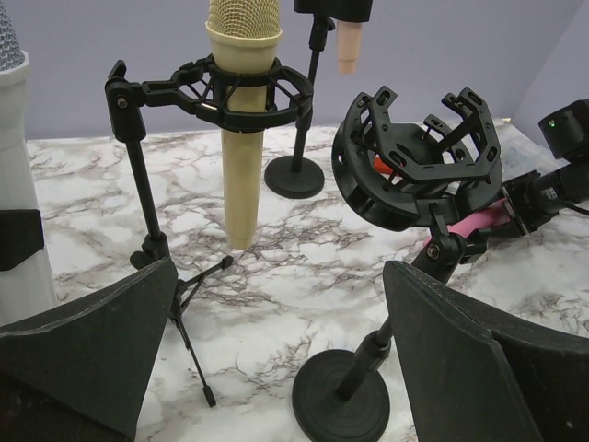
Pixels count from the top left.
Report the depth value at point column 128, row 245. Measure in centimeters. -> 51.6 cm.
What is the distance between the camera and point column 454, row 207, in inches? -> 8.7 in.
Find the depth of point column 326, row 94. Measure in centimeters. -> 77.0 cm.
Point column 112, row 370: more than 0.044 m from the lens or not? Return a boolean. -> True
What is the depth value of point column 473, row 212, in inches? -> 8.5 in.
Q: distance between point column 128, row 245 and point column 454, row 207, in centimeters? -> 45.1 cm.
